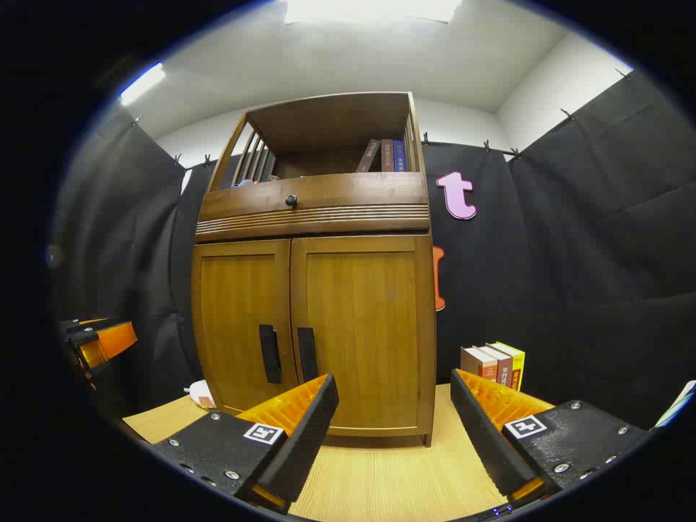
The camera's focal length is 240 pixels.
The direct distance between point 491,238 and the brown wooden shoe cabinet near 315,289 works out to 0.89 meters.
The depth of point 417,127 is 0.54 meters.
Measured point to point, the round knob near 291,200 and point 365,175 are 0.18 meters apart.
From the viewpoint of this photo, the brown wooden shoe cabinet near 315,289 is 0.46 meters away.
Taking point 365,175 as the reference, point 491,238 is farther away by 0.42 meters.
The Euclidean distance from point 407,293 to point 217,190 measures 0.62 meters.
